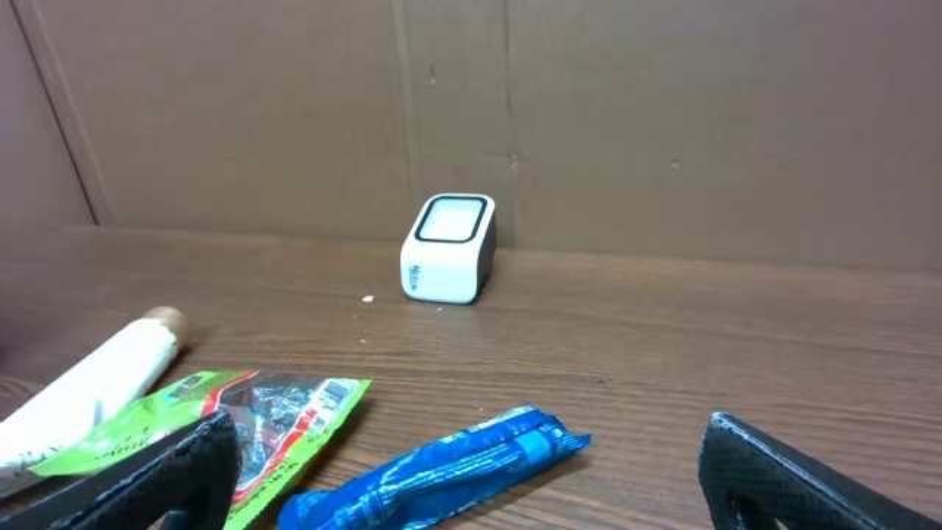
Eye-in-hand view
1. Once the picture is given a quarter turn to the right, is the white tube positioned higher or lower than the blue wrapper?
Higher
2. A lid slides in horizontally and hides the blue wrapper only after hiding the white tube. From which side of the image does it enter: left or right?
Left
